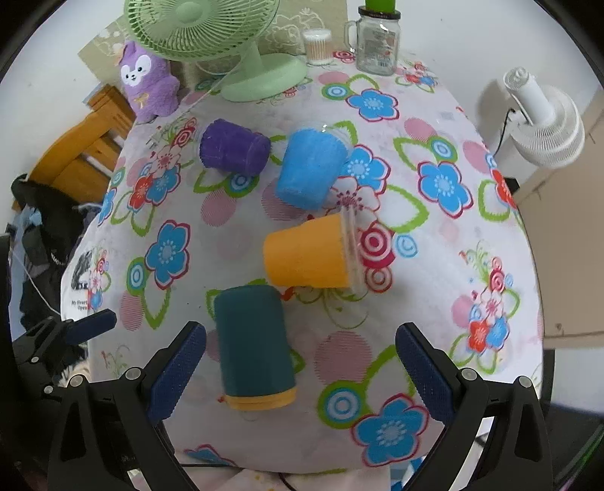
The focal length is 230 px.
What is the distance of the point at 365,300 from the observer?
0.750 feet

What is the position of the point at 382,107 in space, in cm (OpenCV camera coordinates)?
(13.0, -23.9, 29.5)

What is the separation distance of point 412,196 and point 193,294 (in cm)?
28.9

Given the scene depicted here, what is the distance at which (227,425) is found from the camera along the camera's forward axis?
0.211 meters

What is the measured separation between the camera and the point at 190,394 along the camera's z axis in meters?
0.227

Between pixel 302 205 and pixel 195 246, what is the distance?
5.73 inches

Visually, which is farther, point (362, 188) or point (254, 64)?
point (254, 64)

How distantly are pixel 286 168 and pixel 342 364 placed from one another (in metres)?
0.206

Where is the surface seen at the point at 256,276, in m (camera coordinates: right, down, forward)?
(-0.048, 0.020, 0.254)

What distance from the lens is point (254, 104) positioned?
0.338 metres

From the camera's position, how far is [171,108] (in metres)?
0.377

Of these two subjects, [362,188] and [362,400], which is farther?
[362,188]

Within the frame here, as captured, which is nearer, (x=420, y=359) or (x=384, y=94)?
(x=420, y=359)

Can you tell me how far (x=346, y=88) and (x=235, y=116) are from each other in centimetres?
19.9

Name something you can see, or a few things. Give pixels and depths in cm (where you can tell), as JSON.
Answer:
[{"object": "swab jar", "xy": [317, 45]}, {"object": "orange cup", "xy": [308, 255], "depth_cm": 18.8}, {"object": "white fan", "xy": [544, 121]}]

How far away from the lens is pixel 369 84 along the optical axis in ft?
1.039

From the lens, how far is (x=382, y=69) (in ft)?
0.997

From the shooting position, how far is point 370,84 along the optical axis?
1.037 feet
